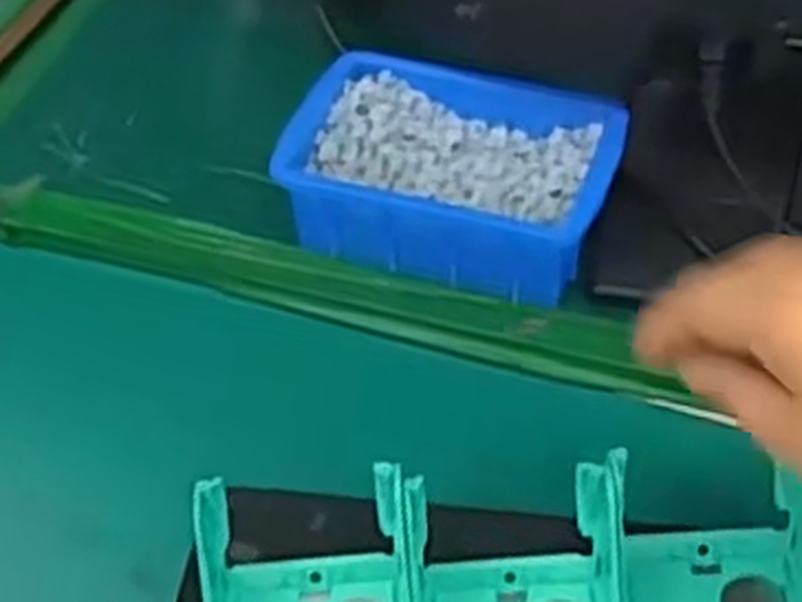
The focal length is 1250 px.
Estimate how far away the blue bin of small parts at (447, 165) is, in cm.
60.0
